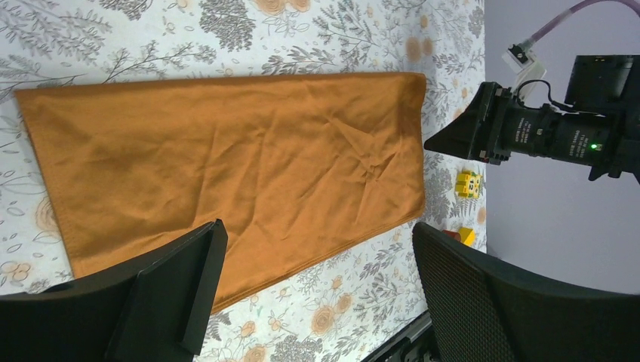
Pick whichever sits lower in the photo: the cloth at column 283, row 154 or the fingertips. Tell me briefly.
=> The fingertips are lower in the photo.
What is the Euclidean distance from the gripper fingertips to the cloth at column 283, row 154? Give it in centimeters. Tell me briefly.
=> Straight-line range from the fingertips to the cloth at column 283, row 154: 24.1 cm.
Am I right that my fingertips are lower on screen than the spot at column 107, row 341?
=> No.
